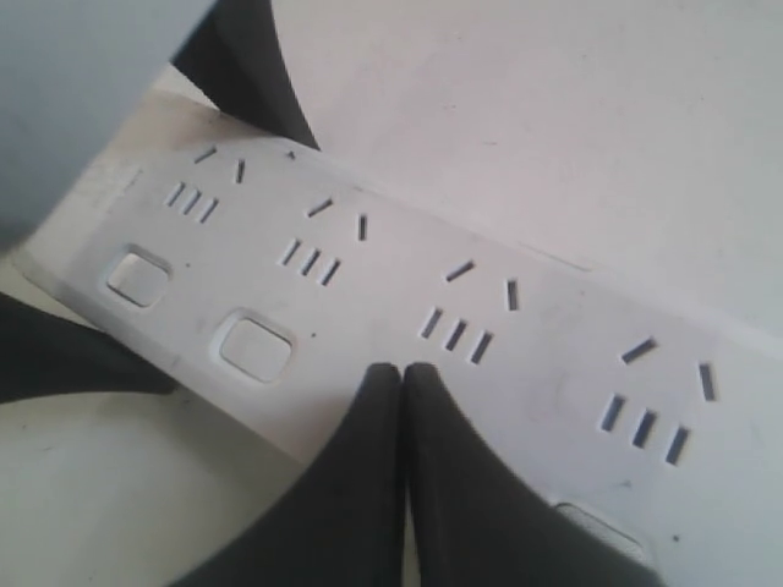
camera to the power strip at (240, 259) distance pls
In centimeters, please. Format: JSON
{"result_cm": 13.6}
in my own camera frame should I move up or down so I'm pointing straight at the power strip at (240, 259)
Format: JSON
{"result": "up"}
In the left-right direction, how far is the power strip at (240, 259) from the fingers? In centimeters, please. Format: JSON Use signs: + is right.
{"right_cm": -3.3}
